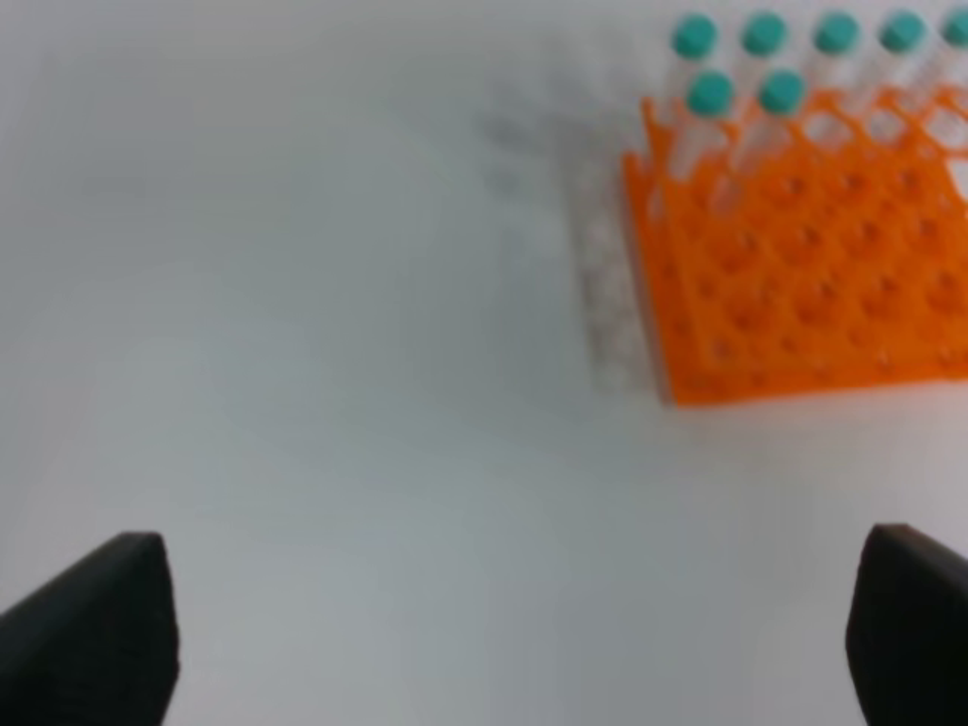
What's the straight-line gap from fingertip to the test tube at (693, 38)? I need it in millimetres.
It measures 338mm.
